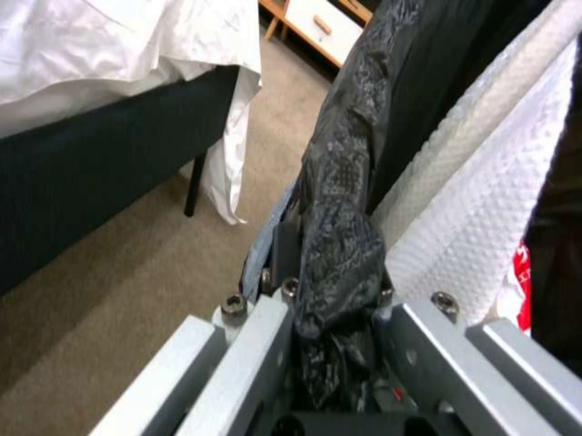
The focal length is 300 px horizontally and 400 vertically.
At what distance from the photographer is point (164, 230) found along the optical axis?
2.441ft

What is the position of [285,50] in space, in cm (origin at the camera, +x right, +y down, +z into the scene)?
(-2.6, -83.0, 197.3)

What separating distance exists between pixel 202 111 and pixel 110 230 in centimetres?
31.3

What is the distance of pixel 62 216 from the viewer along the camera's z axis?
382 millimetres

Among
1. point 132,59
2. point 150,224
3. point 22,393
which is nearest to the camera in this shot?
point 132,59

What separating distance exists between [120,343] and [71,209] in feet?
0.82

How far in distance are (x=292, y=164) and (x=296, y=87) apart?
63.2cm

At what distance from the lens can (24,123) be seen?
0.29 metres

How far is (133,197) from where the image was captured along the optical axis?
1.657ft

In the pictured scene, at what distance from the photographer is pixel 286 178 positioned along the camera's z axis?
1109mm

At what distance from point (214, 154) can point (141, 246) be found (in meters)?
0.24

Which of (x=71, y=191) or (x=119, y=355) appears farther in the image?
(x=119, y=355)

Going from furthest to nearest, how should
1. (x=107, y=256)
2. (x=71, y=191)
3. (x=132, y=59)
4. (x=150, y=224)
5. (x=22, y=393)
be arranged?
(x=150, y=224) > (x=107, y=256) > (x=22, y=393) > (x=71, y=191) > (x=132, y=59)

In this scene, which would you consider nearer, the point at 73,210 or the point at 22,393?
the point at 73,210

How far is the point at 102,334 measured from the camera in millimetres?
551

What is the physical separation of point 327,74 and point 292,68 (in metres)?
0.35

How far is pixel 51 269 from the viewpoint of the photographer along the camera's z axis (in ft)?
1.88

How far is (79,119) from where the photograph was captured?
353 mm

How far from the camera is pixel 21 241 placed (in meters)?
0.34

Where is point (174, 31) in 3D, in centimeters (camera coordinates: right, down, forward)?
(-15.8, -19.2, 40.8)

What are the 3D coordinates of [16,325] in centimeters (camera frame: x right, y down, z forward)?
(-46.4, 13.9, 50.1)

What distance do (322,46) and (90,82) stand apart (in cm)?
164.1
